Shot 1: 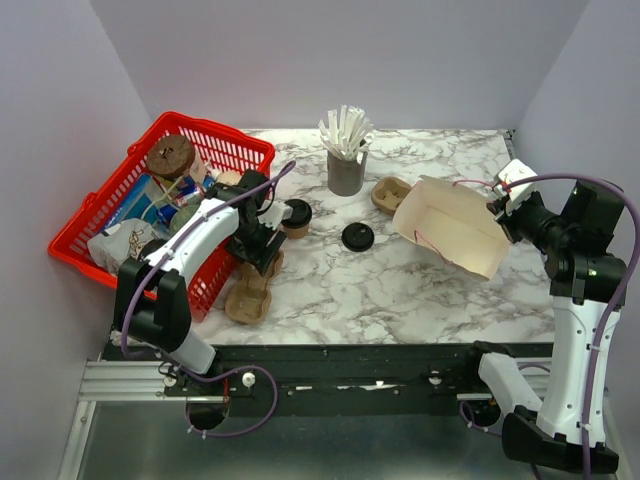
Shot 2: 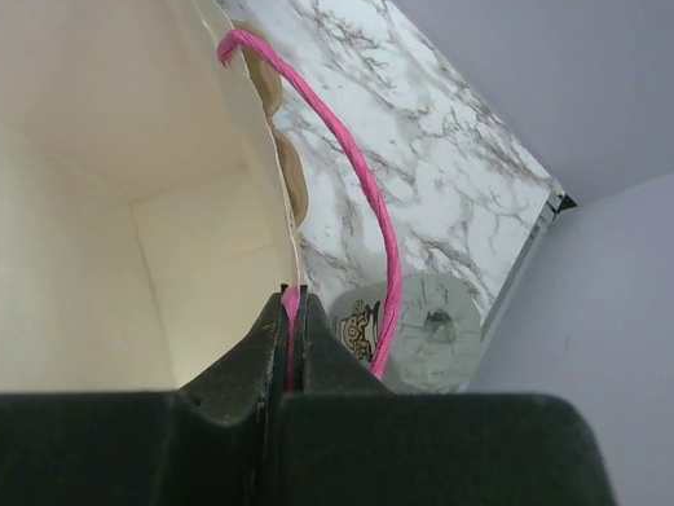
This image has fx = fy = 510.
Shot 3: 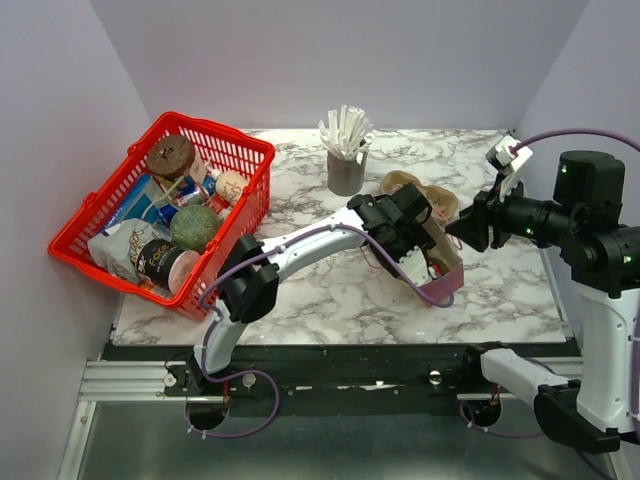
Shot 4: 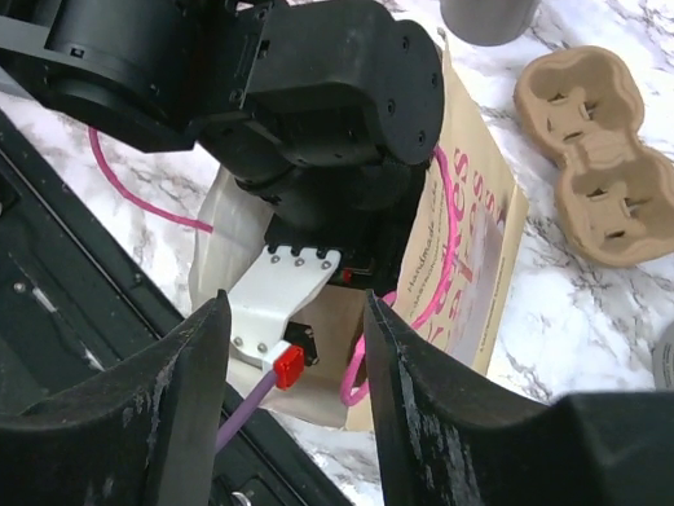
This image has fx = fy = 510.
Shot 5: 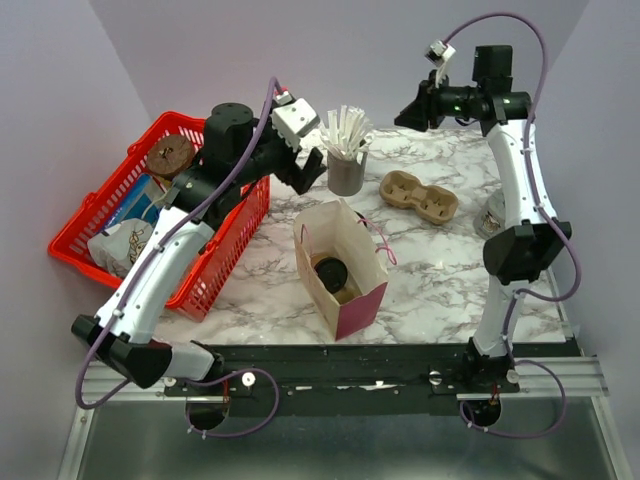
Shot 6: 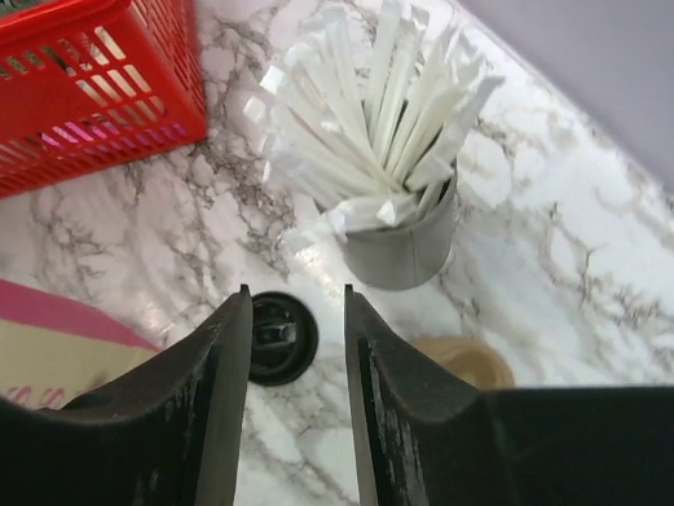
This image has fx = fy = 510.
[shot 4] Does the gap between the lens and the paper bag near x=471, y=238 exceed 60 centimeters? No
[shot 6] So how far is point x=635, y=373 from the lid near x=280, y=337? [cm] 30.3 centimeters or so.
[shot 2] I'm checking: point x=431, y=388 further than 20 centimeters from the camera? Yes
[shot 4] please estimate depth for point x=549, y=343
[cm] Its depth is about 50.5 centimeters.
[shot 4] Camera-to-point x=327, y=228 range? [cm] That's 30.3 centimeters.
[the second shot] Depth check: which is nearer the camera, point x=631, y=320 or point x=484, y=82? It's point x=631, y=320.
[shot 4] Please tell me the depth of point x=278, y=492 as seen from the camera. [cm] I'd say 49.4 centimeters.
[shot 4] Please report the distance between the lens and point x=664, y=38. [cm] 55.8 centimeters.
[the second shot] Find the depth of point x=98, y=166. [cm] Close to 29.5 centimeters.
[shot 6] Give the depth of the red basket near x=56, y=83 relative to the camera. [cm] Looks like 41.5 centimeters.
